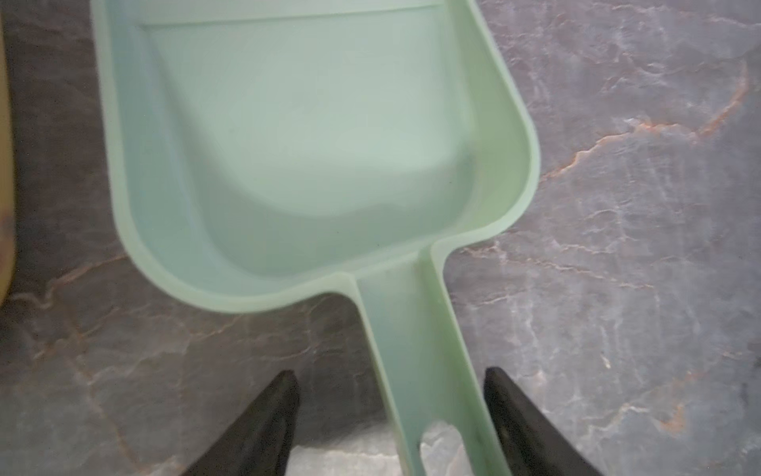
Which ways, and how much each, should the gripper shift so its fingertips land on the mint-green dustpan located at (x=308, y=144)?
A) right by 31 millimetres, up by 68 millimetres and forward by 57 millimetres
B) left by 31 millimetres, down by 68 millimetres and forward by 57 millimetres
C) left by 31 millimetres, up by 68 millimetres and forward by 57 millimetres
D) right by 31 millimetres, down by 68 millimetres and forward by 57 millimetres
C)
